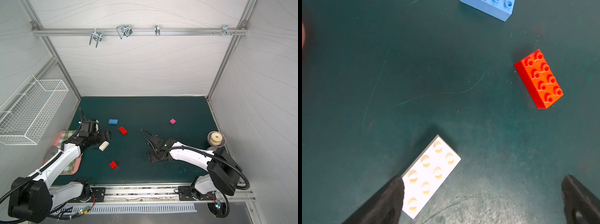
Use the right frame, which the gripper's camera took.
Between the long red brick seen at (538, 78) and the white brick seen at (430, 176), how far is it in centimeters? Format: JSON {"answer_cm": 15.3}
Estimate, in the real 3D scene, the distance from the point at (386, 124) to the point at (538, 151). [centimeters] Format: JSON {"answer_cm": 17.6}
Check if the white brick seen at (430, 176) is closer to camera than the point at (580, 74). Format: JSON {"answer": true}
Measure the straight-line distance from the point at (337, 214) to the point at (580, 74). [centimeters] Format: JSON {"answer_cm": 31.4}
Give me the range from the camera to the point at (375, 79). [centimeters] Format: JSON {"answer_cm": 18.8}
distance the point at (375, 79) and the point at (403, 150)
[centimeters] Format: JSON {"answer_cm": 7.2}
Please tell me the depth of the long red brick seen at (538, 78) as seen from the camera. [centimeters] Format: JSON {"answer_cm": 18.8}
